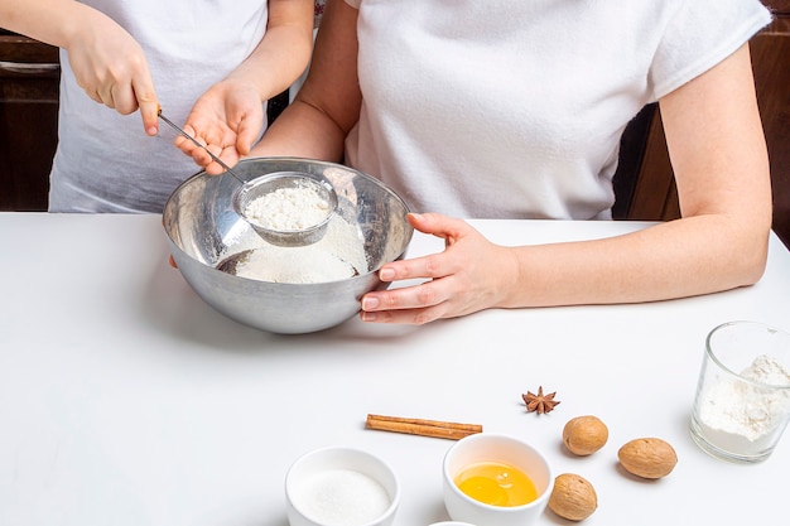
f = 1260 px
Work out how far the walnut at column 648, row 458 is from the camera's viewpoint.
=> Approx. 0.895 m.
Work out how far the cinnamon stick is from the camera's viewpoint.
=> Approx. 0.930 m.
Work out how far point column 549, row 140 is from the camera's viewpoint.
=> Approx. 1.173 m.
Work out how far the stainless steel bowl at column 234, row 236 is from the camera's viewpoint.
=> Approx. 1.106 m.
